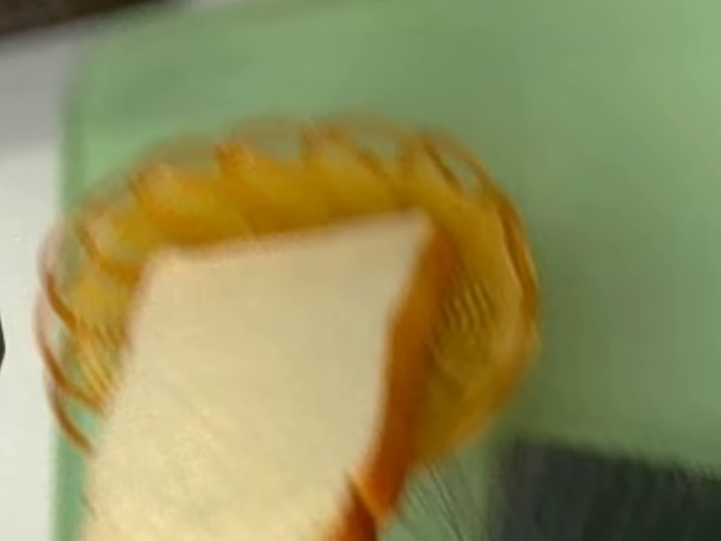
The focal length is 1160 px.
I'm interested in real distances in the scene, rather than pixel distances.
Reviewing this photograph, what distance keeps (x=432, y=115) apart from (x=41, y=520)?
0.226 m

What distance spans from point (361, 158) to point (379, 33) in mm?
72

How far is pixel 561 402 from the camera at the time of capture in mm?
371

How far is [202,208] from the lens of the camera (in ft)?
1.302

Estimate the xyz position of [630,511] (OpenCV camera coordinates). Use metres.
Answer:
(0.073, 0.065, 0.310)

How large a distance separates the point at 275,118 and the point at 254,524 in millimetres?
173

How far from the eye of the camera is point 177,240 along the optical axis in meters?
0.405

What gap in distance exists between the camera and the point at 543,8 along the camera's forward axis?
393 mm

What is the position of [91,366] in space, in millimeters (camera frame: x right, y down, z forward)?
(-95, 34, 404)

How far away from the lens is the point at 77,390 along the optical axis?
40.1 cm

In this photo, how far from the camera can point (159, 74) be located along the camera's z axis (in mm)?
459

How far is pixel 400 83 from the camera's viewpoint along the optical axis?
414 mm

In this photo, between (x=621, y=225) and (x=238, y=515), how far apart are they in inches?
5.99

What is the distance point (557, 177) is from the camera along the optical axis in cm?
38.3

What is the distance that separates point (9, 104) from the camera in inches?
19.73

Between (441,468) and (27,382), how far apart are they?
19.0 cm

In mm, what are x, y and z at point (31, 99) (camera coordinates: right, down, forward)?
(-140, -72, 496)
